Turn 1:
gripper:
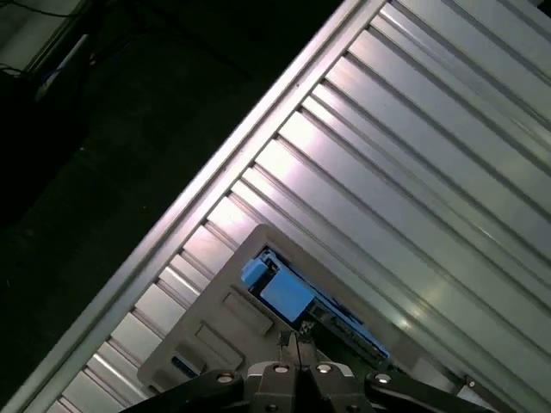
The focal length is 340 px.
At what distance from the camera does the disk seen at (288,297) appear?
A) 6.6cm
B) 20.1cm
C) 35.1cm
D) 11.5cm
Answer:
B)
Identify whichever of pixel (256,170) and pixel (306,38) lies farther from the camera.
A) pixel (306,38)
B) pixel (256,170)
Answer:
A)
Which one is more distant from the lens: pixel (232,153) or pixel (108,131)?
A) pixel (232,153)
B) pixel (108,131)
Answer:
B)
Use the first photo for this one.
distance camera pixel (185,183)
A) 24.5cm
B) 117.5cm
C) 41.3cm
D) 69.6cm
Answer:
B)
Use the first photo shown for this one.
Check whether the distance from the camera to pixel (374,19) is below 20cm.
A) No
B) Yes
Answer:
A)
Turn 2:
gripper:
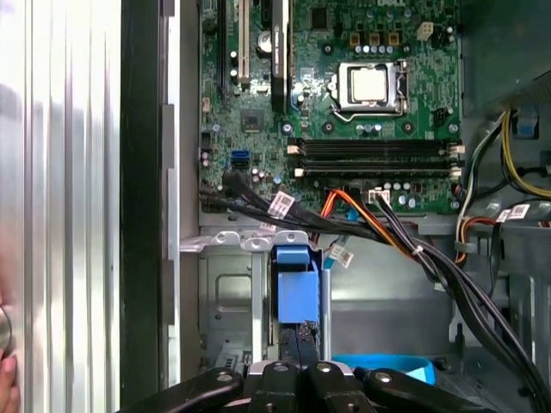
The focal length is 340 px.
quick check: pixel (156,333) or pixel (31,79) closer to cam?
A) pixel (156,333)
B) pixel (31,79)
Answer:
A)
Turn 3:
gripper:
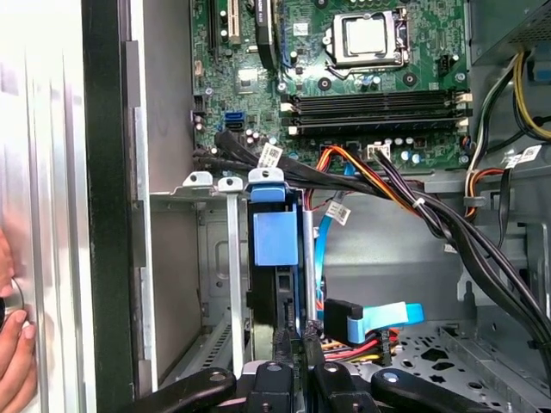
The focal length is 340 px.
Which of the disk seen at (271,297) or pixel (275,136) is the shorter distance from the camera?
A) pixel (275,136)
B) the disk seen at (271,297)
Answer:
B)
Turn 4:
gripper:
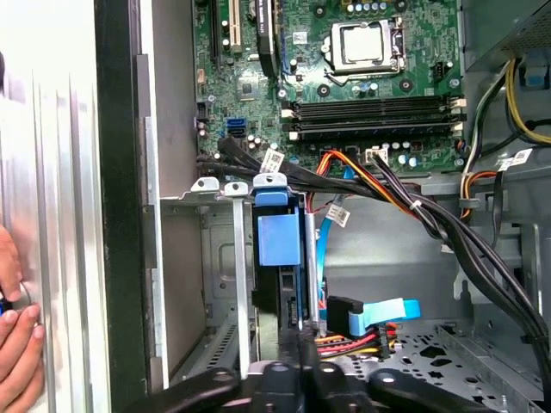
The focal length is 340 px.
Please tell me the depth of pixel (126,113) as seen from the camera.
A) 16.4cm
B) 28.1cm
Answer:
A)
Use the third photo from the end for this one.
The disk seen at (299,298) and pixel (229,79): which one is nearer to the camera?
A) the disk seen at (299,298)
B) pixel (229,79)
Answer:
A)
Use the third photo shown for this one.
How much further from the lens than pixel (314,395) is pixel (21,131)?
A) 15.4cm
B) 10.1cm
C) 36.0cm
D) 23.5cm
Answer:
D)
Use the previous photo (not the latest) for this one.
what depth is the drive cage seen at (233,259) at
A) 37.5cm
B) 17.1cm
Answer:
B)
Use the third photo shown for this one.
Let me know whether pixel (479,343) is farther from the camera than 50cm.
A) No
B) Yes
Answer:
A)
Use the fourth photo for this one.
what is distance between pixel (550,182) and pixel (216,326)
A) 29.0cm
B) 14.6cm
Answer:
A)
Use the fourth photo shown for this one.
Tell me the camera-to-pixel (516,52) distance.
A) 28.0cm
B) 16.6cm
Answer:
A)
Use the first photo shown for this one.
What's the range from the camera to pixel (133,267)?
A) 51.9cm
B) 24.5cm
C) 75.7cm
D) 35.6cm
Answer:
D)
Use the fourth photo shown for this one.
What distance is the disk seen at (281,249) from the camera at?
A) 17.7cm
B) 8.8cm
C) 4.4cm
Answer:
A)
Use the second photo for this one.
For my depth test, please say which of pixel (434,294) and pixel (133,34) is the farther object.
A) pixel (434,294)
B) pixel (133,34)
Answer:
A)
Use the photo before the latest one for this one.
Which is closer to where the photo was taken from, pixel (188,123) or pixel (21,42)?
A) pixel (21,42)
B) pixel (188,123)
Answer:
B)
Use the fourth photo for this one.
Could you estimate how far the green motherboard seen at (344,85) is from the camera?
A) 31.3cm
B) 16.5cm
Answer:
A)
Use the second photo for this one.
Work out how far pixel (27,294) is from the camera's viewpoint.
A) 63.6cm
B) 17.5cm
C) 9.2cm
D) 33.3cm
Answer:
D)
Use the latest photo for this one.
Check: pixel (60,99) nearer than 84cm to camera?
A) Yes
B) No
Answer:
A)
